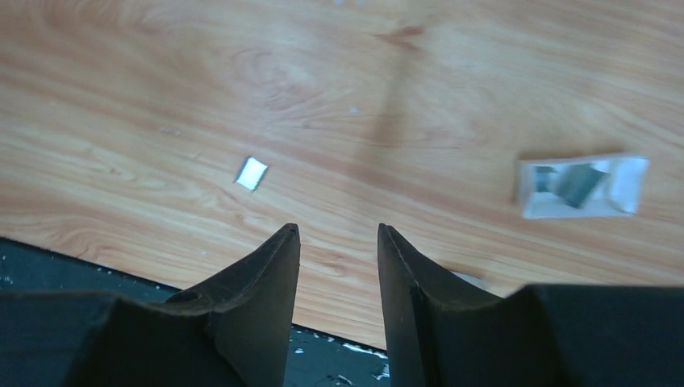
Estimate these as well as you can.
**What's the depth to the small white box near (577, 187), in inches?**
7.1 in

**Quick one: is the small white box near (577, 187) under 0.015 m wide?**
no

